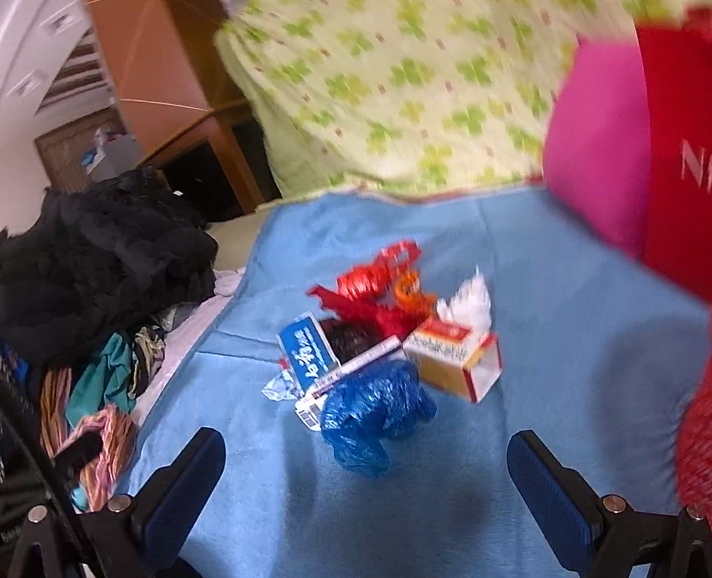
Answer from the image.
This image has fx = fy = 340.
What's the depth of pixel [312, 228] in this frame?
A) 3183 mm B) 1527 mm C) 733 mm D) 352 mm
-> C
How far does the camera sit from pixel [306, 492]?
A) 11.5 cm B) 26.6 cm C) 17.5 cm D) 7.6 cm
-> B
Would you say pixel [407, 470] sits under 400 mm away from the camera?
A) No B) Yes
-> B
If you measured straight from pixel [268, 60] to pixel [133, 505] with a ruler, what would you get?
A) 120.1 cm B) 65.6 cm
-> A
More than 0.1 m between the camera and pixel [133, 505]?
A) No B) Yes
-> A
